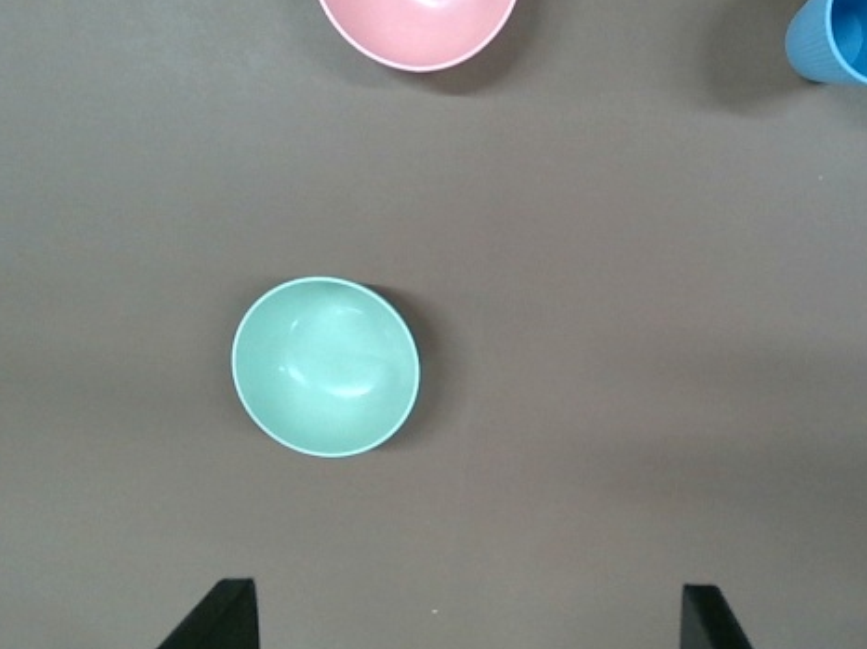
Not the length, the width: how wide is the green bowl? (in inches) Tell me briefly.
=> Approximately 5.3 inches.
